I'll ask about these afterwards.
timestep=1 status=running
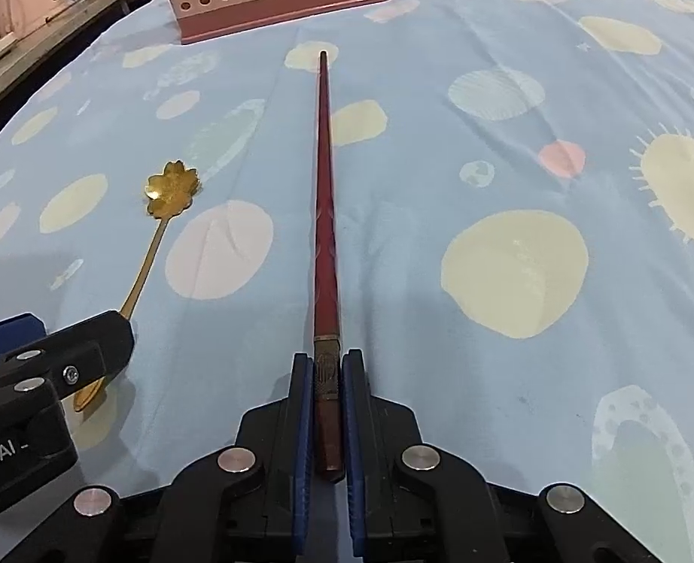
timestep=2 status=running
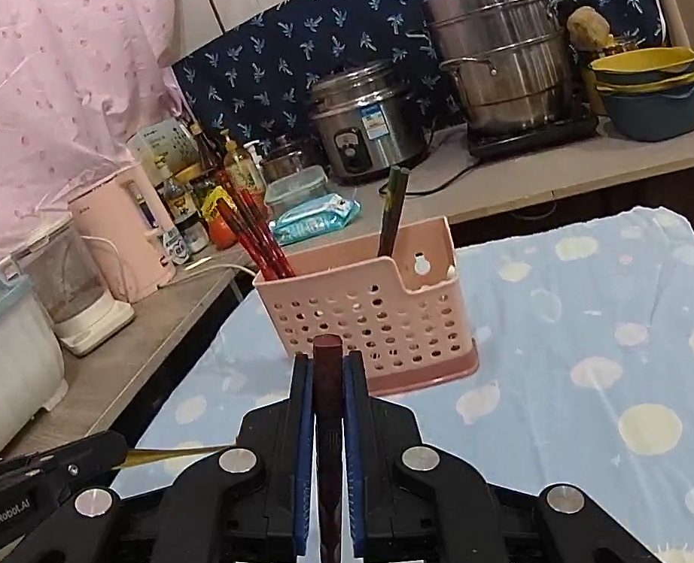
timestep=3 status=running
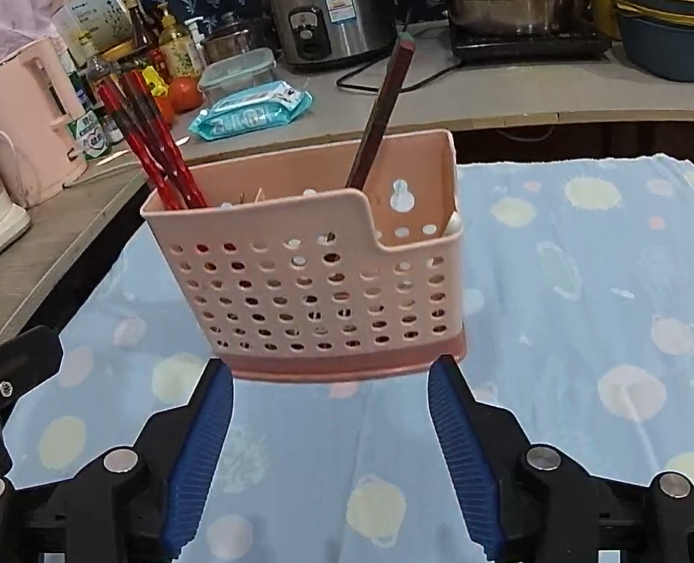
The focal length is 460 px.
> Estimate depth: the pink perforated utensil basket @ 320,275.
roughly 26.8 centimeters
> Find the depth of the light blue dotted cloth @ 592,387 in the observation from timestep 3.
roughly 26.9 centimeters
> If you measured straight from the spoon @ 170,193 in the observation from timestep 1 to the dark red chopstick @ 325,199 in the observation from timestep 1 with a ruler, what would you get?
roughly 7.4 centimeters
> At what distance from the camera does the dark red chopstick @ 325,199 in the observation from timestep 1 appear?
roughly 16.9 centimeters
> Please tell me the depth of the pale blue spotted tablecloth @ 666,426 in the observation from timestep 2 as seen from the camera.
roughly 28.9 centimeters
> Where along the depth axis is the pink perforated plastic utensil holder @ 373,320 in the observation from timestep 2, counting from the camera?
roughly 42.7 centimeters
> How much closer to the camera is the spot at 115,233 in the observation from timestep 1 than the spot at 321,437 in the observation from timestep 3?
9.4 centimeters
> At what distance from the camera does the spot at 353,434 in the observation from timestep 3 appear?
roughly 28.7 centimeters
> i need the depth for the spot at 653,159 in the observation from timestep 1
roughly 15.1 centimeters
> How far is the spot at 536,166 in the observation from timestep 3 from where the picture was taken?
roughly 48.9 centimeters
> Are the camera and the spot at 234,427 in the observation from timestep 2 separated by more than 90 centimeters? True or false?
false
